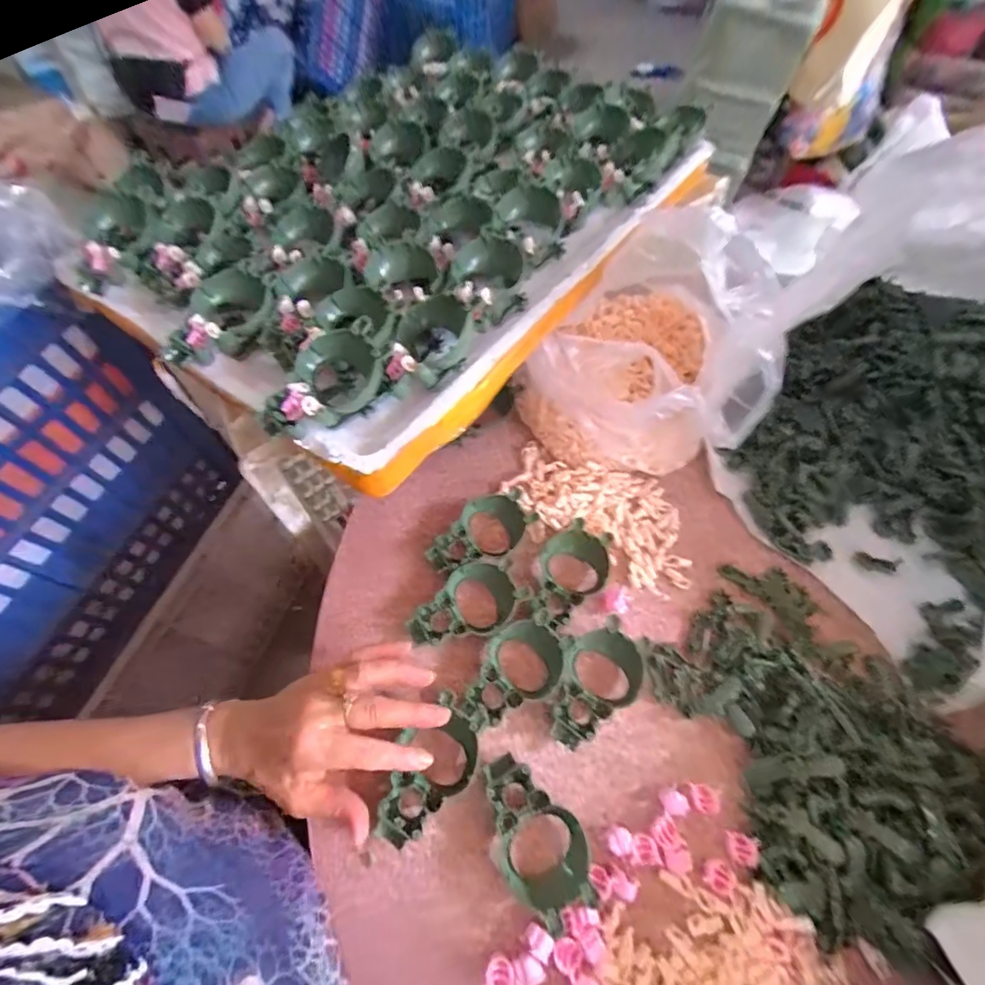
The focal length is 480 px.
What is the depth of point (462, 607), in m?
0.396
